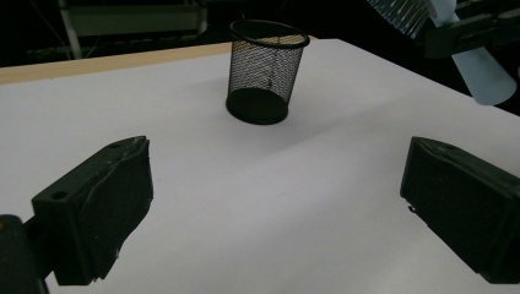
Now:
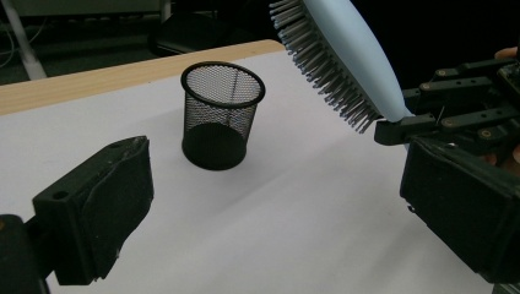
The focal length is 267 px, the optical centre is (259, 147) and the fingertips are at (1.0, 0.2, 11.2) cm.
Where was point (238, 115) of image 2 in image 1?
[284, 60]
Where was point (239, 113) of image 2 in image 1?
[286, 56]
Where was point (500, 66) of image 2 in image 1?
out of view
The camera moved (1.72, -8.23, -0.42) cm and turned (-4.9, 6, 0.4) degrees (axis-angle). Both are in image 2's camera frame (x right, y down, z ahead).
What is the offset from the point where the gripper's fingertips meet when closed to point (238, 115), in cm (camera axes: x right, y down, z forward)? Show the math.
Same point in image 1: (284, 60)
Lens distortion: small
Without the rotation = (284, 60) rotated by (4.9, -6, -0.4) degrees = (256, 34)
Parallax in y = 34 - 115 = -81 px
Pixels from centre = 34 - 147 = -113 px
Depth = (focal length * move down - pixels from centre * move ahead) / parallax = (267 * (-8.23) - (-113) * (-0.42)) / (-81) = (-2197.41 - 47.46) / (-81) = -2244.87 / (-81) = 27.7 cm
Right of the camera = (x - centre x) * depth / focal length = (238 - 259) * 27.7 / 267 = -2.2 cm
Down from the camera = (y - centre y) * depth / focal length = (115 - 147) * 27.7 / 267 = -3.3 cm
Offset = (right, down, depth) - fingertips = (-2.2, -3.3, 27.7) - (1.0, 0.2, 11.2) = (-3.2, -3.5, 16.5) cm
Is that point where the fingertips would close? no
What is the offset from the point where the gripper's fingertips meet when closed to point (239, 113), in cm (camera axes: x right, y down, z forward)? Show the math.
Same point in image 1: (286, 56)
Lens distortion: small
Without the rotation = (286, 56) rotated by (4.9, -6, -0.4) degrees = (258, 30)
Parallax in y = 30 - 113 = -83 px
Pixels from centre = 30 - 147 = -117 px
Depth = (focal length * move down - pixels from centre * move ahead) / parallax = (267 * (-8.23) - (-117) * (-0.42)) / (-83) = (-2197.41 - 49.14) / (-83) = -2246.55 / (-83) = 27.1 cm
Right of the camera = (x - centre x) * depth / focal length = (239 - 259) * 27.1 / 267 = -2.0 cm
Down from the camera = (y - centre y) * depth / focal length = (113 - 147) * 27.1 / 267 = -3.5 cm
Offset = (right, down, depth) - fingertips = (-2.0, -3.5, 27.1) - (1.0, 0.2, 11.2) = (-3.0, -3.7, 15.9) cm
Is that point where the fingertips would close? no
